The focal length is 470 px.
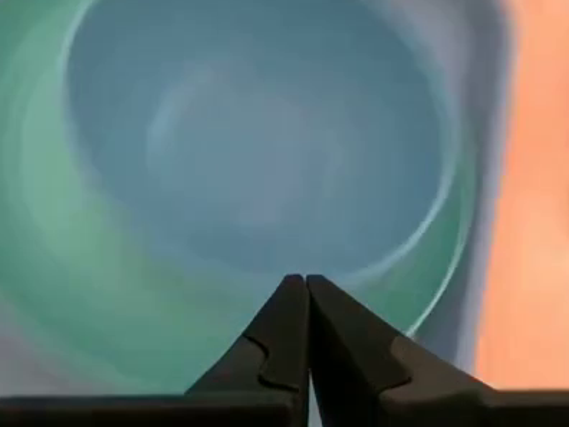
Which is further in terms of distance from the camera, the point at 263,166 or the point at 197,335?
the point at 263,166

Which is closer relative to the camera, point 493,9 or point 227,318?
point 227,318

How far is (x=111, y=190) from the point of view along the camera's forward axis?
0.222m

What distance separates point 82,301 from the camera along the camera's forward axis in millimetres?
205

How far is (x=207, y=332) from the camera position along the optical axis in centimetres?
21.2

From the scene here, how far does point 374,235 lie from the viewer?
0.811 feet

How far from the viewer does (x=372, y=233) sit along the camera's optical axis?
24.8cm

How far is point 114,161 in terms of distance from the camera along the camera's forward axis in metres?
0.227

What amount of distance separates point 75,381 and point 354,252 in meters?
0.144

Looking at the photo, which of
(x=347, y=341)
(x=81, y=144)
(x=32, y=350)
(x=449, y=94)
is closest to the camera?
(x=347, y=341)

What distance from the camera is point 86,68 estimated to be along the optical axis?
23.2cm

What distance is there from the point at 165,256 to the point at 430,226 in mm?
138

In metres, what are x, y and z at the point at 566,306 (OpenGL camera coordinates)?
(0.168, -0.056, -0.287)

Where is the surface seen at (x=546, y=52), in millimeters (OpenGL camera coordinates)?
(196, 121, -356)

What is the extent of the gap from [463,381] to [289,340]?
25 millimetres

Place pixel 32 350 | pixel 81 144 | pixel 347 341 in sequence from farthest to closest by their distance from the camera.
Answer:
pixel 81 144
pixel 32 350
pixel 347 341

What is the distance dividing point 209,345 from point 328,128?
0.445 feet

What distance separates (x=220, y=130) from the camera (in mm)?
250

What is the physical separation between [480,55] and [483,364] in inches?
7.89

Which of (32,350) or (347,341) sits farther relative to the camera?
(32,350)

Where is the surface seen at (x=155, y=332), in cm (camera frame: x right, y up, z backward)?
(-5.9, -5.4, -20.8)

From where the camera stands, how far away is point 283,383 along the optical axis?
6.0 cm

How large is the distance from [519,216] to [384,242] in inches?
4.30
